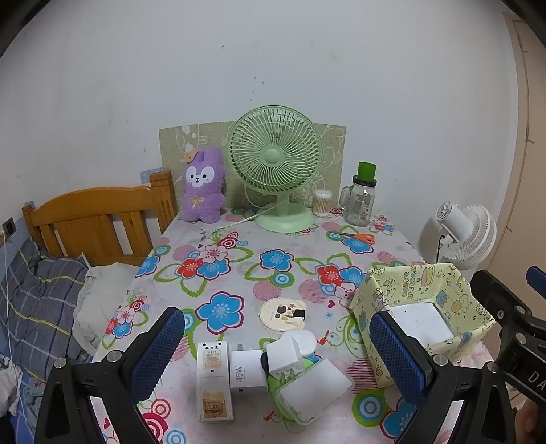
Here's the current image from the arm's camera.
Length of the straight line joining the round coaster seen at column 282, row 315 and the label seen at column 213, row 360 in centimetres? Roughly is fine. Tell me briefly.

Estimated: 14 cm.

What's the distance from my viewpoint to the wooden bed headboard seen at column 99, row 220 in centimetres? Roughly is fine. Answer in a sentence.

It's 69 cm away.

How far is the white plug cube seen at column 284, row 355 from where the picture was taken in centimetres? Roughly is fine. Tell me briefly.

Somewhere near 24 cm.

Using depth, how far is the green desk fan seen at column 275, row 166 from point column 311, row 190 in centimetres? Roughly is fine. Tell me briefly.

Looks like 29 cm.

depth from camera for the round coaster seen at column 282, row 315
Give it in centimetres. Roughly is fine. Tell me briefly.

Estimated at 34 cm.

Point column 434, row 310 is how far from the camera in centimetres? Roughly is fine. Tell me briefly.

About 32 cm from the camera.

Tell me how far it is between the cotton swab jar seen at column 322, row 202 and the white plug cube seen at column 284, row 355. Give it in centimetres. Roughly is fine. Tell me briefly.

Somewhere around 51 cm.

